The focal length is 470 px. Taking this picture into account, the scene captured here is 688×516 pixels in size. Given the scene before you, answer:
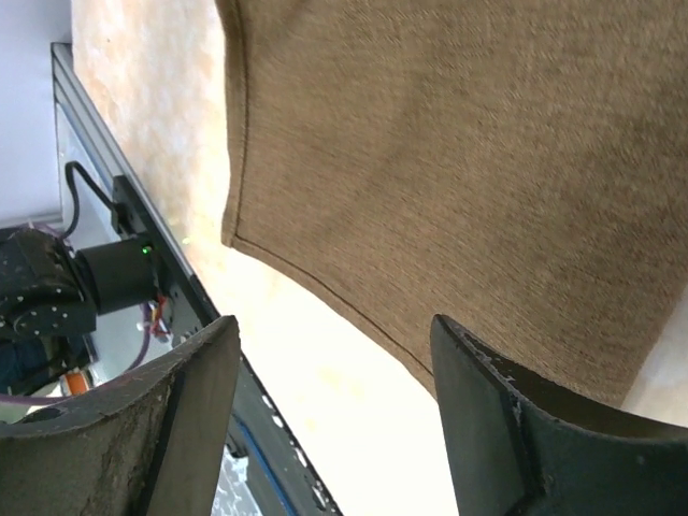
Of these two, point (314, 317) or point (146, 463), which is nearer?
point (146, 463)

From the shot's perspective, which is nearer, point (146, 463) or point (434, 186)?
point (146, 463)

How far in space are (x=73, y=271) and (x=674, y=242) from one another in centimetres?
40.6

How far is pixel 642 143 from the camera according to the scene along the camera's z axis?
13.1cm

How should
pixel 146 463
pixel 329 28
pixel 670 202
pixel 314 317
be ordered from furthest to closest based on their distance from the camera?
pixel 314 317, pixel 329 28, pixel 670 202, pixel 146 463

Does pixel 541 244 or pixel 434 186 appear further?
pixel 434 186

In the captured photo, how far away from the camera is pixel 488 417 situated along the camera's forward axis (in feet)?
0.30

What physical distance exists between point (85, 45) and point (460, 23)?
1.452 feet

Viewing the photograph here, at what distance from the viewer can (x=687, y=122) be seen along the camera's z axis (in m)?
0.12

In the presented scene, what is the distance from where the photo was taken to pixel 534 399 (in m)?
0.08

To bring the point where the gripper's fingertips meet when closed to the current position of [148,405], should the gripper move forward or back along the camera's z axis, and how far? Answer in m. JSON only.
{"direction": "back", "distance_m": 0.070}

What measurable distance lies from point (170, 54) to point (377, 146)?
0.693 feet

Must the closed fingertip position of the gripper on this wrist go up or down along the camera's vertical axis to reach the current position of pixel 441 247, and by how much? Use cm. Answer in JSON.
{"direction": "up", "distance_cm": 2.6}

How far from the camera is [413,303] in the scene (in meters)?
0.21

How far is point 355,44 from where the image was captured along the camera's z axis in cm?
20.2

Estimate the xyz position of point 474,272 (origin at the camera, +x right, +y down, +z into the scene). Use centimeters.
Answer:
(5.2, 0.6, 18.5)

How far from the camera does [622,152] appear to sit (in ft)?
0.44

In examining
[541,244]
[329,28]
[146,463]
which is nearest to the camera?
[146,463]

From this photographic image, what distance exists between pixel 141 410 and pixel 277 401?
0.28 m

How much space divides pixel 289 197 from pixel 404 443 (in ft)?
0.49

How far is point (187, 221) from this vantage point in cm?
38.6

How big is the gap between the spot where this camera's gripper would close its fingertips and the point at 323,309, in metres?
0.12

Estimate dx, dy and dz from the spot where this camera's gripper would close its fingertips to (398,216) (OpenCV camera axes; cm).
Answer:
(2.7, -4.0, 5.9)

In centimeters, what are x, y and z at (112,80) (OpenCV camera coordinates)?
(-21.6, -16.6, 43.2)

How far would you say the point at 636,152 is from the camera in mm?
132

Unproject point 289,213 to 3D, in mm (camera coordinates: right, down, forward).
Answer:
(-32, -26, 271)

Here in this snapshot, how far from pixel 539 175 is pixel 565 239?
23 millimetres
